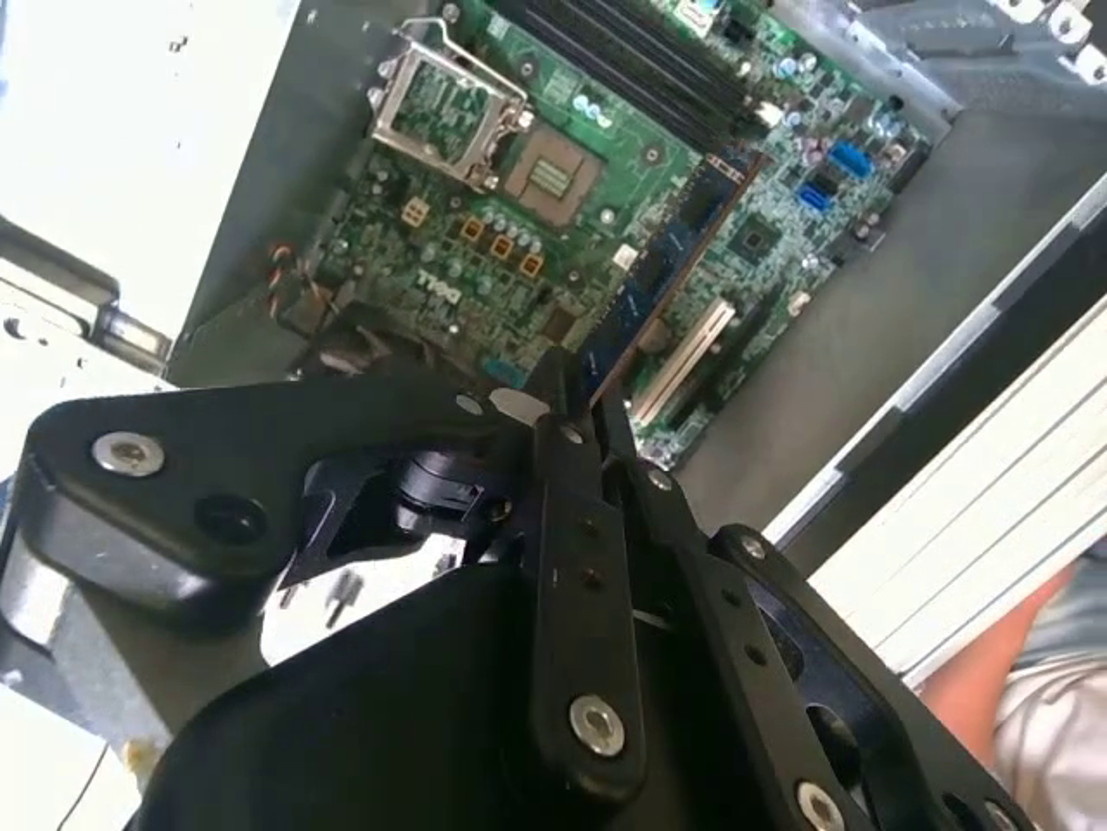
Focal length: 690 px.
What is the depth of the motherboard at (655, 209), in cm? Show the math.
Real span ≈ 25.3 cm
Edges: (383, 64), (815, 295)
Span in pixels = sqrt((815 - 383)^2 + (295 - 64)^2) = 490 px
Depth = focal length * real span / span in pixels = 690 * 25.3 / 490 = 35.6 cm
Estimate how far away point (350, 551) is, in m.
0.096
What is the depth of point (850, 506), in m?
0.263
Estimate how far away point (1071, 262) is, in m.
0.219
